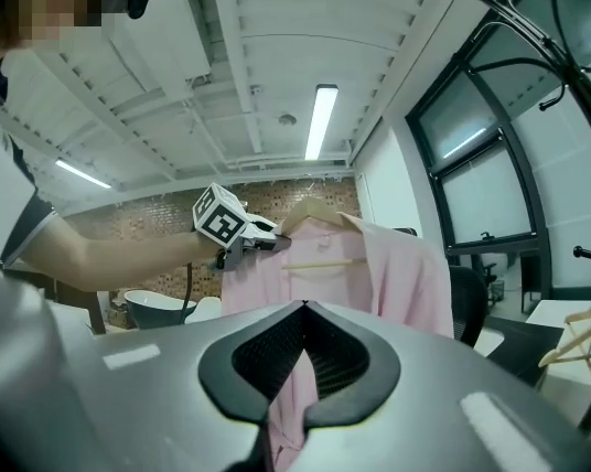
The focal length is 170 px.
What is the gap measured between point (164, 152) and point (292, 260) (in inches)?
125.55

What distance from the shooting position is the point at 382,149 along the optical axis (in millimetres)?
1849

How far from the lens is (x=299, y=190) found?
2825mm

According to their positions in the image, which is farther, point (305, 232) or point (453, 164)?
point (453, 164)

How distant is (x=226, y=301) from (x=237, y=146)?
2602 mm

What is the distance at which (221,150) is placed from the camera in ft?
7.16

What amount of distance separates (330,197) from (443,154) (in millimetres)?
1844

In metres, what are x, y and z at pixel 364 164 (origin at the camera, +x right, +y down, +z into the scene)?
(1.119, -1.159, 2.431)

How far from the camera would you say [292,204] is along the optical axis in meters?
2.79

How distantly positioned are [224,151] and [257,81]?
122.4 cm

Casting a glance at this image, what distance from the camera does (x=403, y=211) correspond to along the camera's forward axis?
1649mm

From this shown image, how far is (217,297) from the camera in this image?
2557mm

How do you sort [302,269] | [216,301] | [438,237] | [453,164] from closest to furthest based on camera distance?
[302,269]
[453,164]
[438,237]
[216,301]

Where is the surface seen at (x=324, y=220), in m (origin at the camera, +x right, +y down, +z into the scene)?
(0.059, -0.032, 0.333)

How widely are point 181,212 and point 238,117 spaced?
6.383ft

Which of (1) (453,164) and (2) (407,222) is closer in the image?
(1) (453,164)

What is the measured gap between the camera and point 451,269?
28.0 cm

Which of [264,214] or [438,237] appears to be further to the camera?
[264,214]

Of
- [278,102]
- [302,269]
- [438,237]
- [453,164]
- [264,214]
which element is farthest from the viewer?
[264,214]

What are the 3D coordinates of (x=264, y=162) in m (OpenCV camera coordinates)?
(-0.510, -1.153, 2.476)

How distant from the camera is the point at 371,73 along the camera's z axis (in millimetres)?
1209

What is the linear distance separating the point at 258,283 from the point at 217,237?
152 millimetres

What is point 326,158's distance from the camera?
8.159 ft
